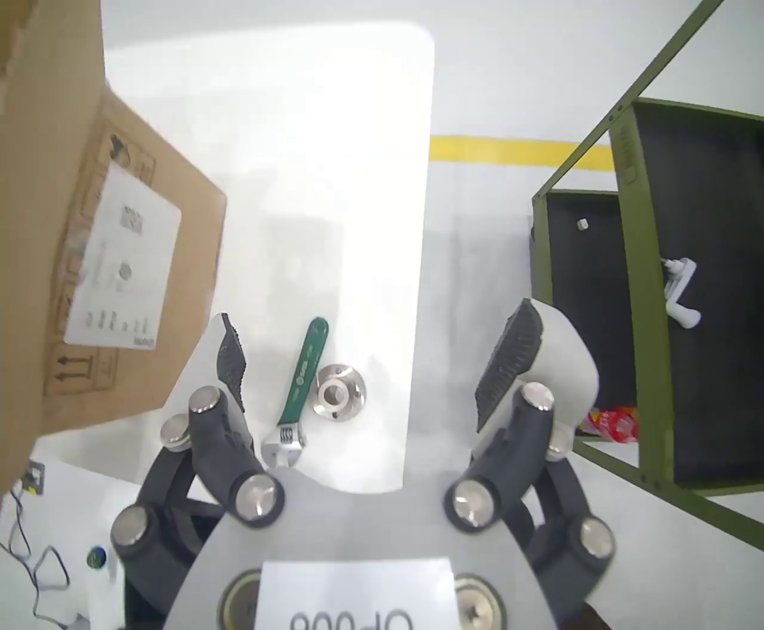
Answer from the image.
(1) Is the round metal flange's width under 10 centimeters? Return JSON.
Solution: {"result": true}
(2) Depth of the green-handled wrench from the viewer in centimetres? Return JSON.
Solution: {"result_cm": 28.6}
(3) Estimate how far from the lens the round metal flange is. Give it in centimetres. Return JSON.
Solution: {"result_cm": 28.8}
(4) Find the distance between the green metal rack and the camera. Give it in centimetres. Return JSON.
Solution: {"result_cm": 43.1}
